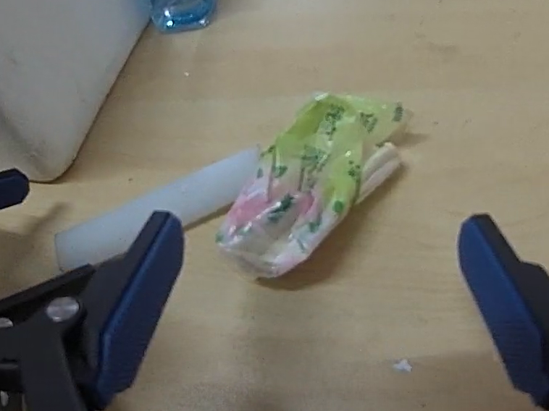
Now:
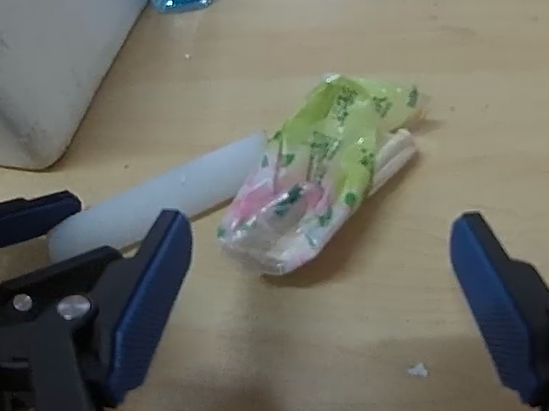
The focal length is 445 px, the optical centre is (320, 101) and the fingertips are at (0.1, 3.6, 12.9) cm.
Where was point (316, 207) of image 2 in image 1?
[306, 214]
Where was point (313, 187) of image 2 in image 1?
[304, 196]
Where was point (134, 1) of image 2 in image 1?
[135, 21]
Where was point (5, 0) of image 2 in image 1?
[16, 21]
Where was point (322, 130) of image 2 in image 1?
[312, 144]
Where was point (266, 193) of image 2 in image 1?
[260, 202]
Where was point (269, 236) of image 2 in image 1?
[263, 241]
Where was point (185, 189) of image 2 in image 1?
[185, 198]
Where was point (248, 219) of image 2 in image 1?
[244, 225]
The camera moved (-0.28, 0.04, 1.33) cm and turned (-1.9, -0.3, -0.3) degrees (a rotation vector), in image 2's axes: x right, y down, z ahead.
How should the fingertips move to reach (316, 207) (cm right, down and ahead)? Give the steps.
Same point in image 1: (306, 214)
Lens distortion: small
With the camera's turn undone = (306, 214) rotated by (1.9, 0.3, 0.3) degrees = (308, 198)
Parallax in y = 198 - 207 = -9 px, too small to triangulate
Depth by eye ~ 13.5 cm
Right of the camera = (x - centre x) * depth / focal length = (316 - 320) * 13.5 / 445 = -0.1 cm
Down from the camera = (y - centre y) * depth / focal length = (207 - 101) * 13.5 / 445 = 3.2 cm
From the fingertips = (right, down, depth) - fingertips = (-0.1, 3.2, 13.5) - (0.1, 3.6, 12.9) = (-0.2, -0.4, 0.6) cm
Between the fingers? maybe
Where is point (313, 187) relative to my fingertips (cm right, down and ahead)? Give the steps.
Same point in image 1: (304, 196)
Lens distortion: small
With the camera's turn undone = (304, 196) rotated by (1.9, 0.3, 0.3) degrees = (306, 181)
Parallax in x = 306 - 313 = -7 px, too small to triangulate
Depth by eye ~ 13.8 cm
Right of the camera = (x - centre x) * depth / focal length = (313 - 320) * 13.8 / 445 = -0.2 cm
Down from the camera = (y - centre y) * depth / focal length = (187 - 101) * 13.8 / 445 = 2.7 cm
From the fingertips = (right, down, depth) - fingertips = (-0.2, 2.7, 13.8) - (0.1, 3.6, 12.9) = (-0.3, -0.9, 0.9) cm
Between the fingers? maybe
